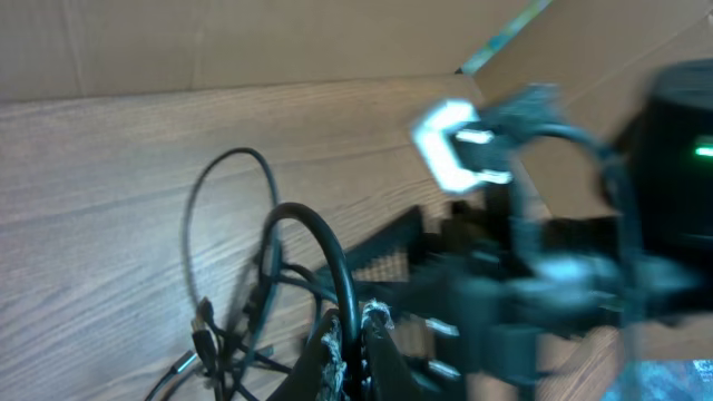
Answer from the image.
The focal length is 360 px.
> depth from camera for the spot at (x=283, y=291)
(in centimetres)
53.1 cm.
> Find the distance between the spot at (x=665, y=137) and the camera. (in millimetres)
144 mm.
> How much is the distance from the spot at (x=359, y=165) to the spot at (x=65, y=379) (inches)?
20.1 in.
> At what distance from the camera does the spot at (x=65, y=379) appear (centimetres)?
38.4 cm.
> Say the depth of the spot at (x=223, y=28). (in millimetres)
506 mm.
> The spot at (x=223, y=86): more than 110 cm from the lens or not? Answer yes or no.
No.
